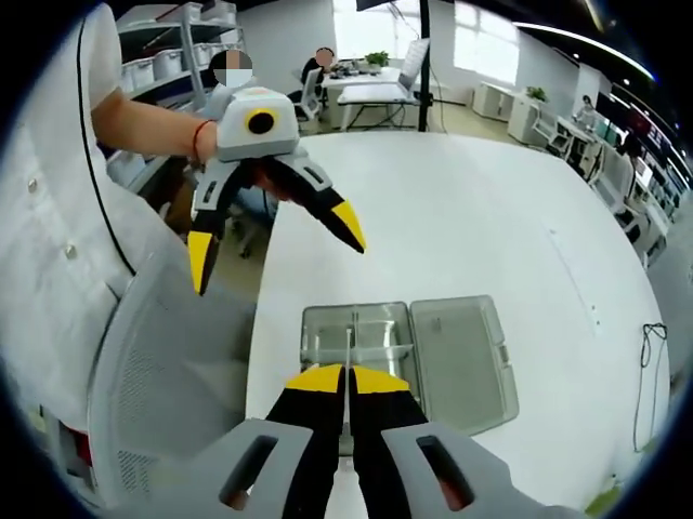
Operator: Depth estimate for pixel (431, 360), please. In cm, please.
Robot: I'd say 22 cm.
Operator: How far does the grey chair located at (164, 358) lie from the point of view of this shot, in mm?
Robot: 174 mm or so.
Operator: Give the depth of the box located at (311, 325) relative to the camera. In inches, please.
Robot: I'd say 10 in.
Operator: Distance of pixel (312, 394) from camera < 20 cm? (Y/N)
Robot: Y
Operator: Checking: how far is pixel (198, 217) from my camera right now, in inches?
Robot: 6 in.
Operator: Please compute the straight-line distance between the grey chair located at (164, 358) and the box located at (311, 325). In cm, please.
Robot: Estimated: 18 cm.
